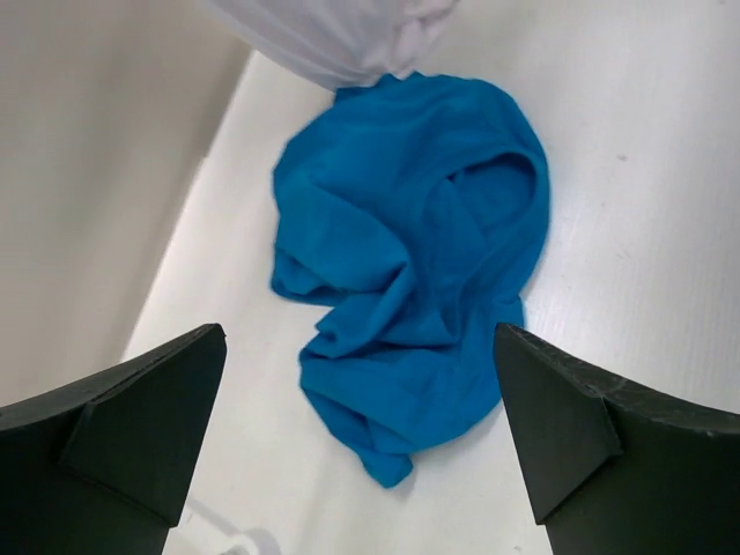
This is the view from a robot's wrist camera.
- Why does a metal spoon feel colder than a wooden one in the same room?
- Metal conducts heat away from your hand faster than wood does.
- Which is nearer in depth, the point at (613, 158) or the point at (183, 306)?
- The point at (613, 158)
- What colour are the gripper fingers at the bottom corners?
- Black or very dark grey
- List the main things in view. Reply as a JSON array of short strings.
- ["crumpled cloth", "pale flat surface", "two dark gripper fingers", "whitish item at the top edge"]
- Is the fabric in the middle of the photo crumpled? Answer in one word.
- Yes
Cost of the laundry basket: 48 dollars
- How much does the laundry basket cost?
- The laundry basket costs 48 dollars.
